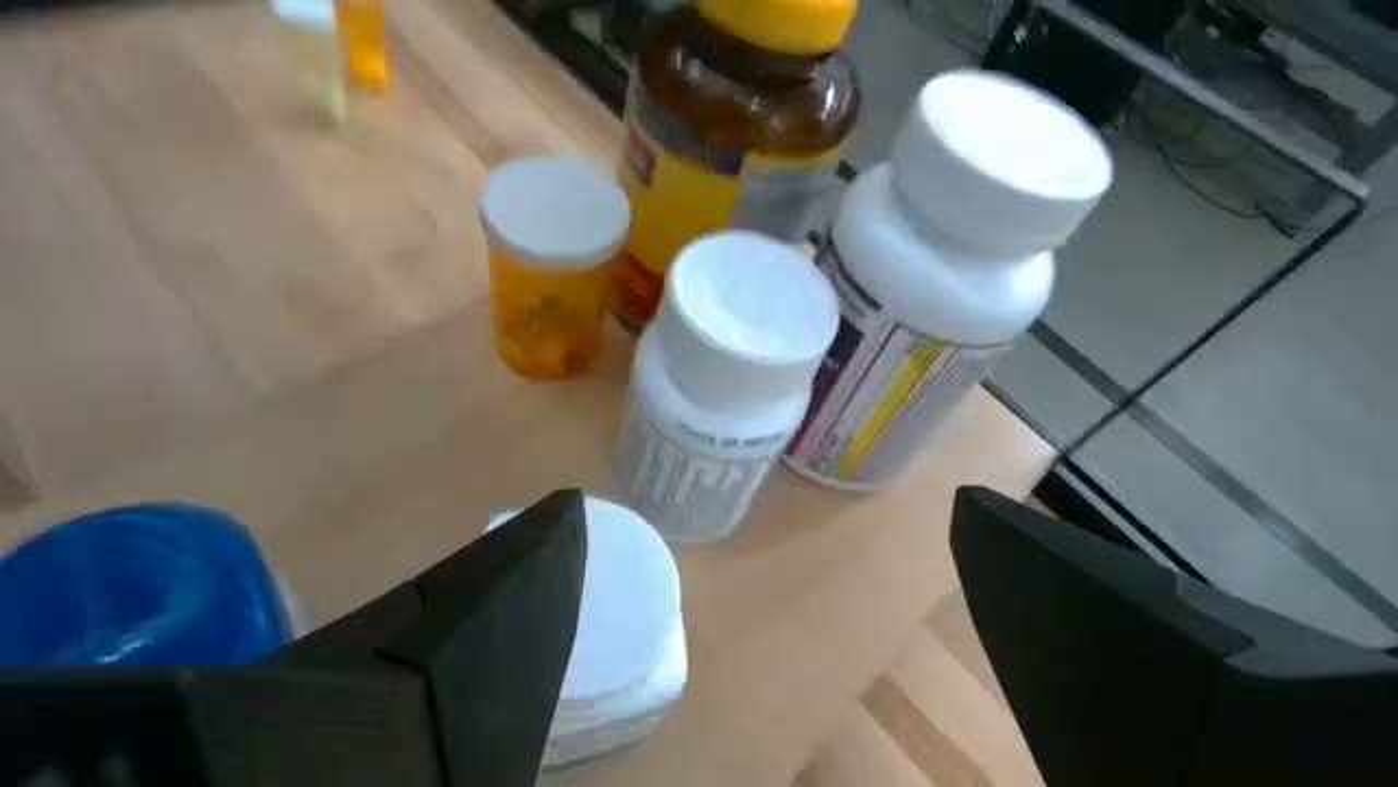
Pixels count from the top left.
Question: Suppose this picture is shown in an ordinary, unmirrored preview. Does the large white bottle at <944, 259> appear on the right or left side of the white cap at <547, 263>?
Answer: Right.

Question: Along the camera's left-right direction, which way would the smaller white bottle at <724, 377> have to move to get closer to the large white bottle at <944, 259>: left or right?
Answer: Right.

